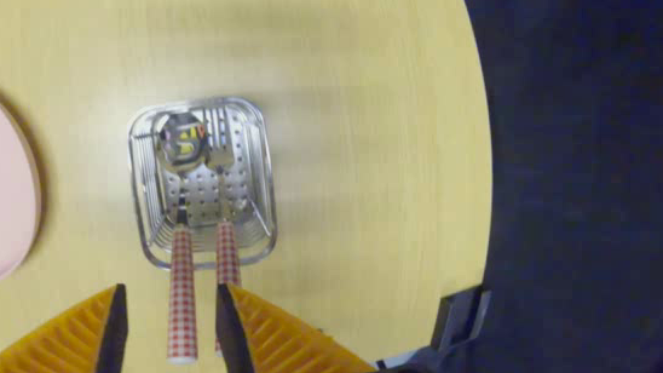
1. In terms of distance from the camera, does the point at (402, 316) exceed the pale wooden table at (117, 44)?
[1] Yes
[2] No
[1] Yes
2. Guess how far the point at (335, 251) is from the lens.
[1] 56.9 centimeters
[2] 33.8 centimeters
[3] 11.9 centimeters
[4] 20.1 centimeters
[2] 33.8 centimeters
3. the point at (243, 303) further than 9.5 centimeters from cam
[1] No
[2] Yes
[2] Yes
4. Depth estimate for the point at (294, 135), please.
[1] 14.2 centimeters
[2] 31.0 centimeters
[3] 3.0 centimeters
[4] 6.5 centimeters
[2] 31.0 centimeters
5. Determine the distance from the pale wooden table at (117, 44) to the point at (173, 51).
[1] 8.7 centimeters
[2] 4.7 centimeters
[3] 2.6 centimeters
[2] 4.7 centimeters
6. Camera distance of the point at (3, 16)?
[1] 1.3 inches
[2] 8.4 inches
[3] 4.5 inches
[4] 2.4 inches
[2] 8.4 inches
